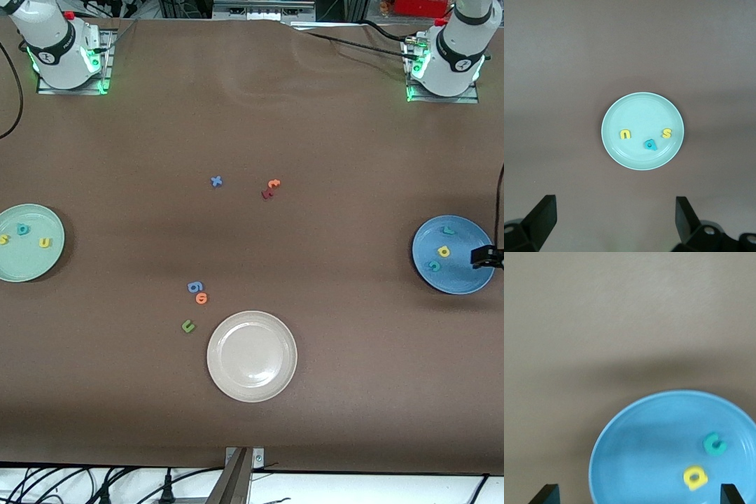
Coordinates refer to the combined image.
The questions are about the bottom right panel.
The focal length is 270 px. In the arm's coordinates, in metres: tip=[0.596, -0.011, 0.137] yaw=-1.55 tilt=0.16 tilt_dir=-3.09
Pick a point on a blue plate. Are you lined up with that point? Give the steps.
Blue plate: pixel (641, 454)
Going straight down, the gripper lands at: (647, 413)
Error right in the picture ≈ -0.008 m
Error up in the picture ≈ -0.049 m
Picture right, in the arm's axes = (cos(yaw), sin(yaw)) = (cos(-1.55), sin(-1.55)) = (0.021, -1.000)
Picture up, in the arm's axes = (-sin(yaw), cos(yaw)) = (1.000, 0.021)
Move = error right × picture right + error up × picture up = -0.008 × (0.021, -1.000) + (-0.049) × (1.000, 0.021) = (-0.049, 0.007) m
New position = tip + move = (0.596, -0.011) + (-0.049, 0.007) = (0.547, -0.004) m
Distance to move = √((-0.049)² + 0.007²) = 0.049 m
Lined up (within 0.02 m)? 0.049 ≥ 0.02, so no
